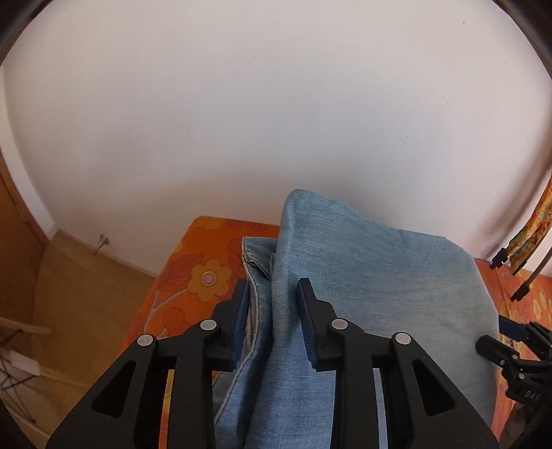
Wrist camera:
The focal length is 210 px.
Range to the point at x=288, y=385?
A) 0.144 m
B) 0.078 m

B)

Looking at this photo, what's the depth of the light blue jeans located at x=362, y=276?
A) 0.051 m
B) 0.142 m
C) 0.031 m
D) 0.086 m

B)

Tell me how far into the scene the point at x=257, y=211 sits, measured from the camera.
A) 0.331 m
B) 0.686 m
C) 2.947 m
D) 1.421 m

A)

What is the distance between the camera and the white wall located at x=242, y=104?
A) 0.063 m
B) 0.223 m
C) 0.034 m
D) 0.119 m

B)

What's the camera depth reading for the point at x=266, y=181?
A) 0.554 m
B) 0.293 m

B)

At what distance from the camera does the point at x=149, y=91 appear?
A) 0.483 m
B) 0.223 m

B)

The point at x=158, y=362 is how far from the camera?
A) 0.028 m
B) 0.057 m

B)

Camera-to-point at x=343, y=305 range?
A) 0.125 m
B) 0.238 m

A)

